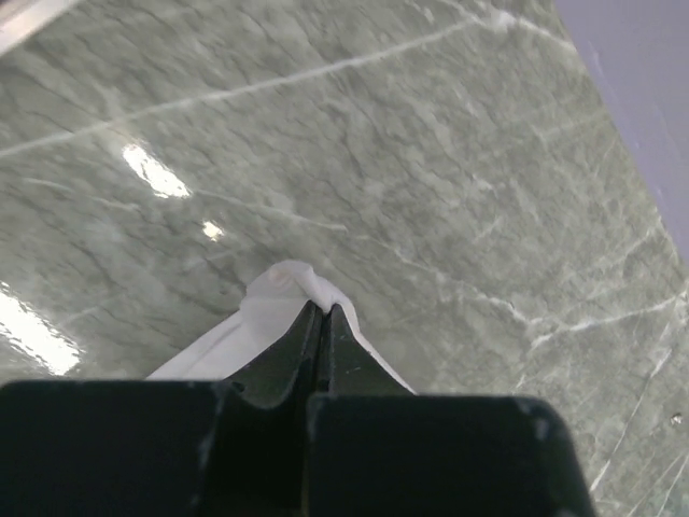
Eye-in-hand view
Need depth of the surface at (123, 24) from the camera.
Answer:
187 millimetres
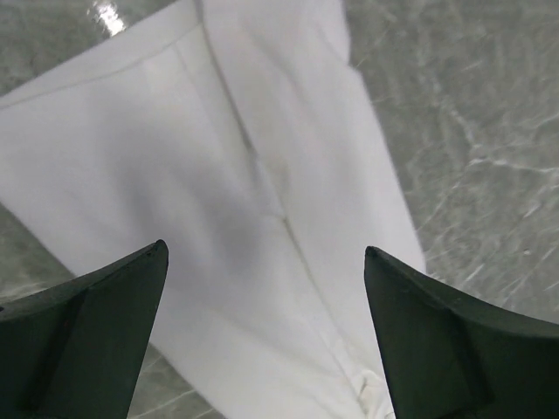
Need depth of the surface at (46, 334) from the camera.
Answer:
73 millimetres
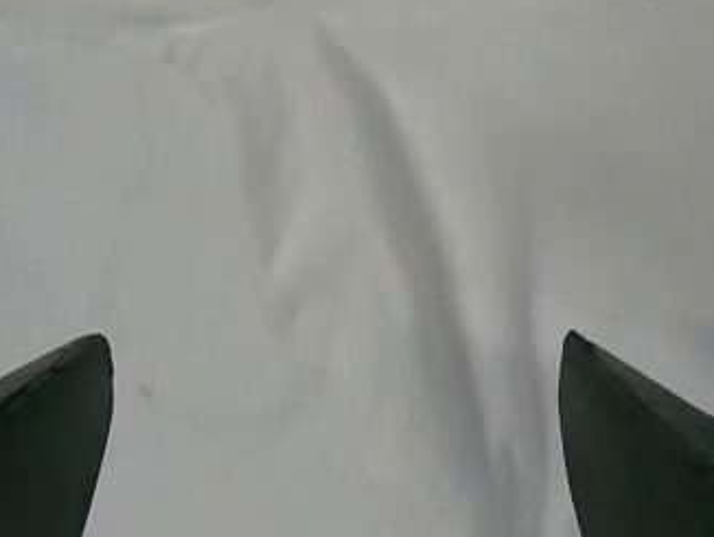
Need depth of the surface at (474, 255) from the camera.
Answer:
250 millimetres
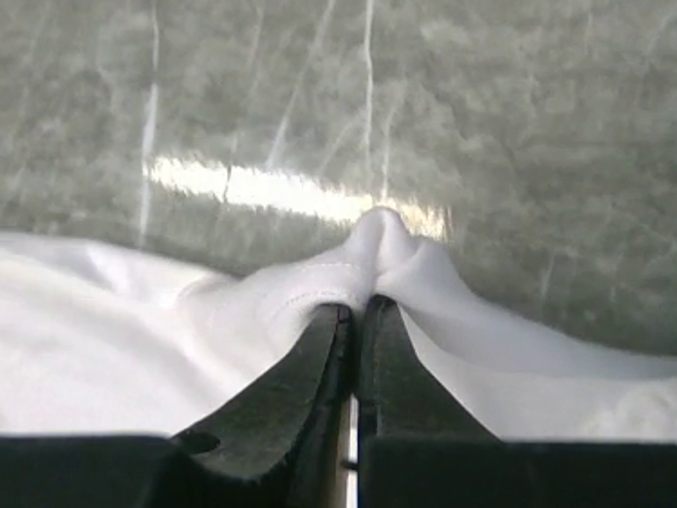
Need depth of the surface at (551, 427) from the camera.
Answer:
253 millimetres
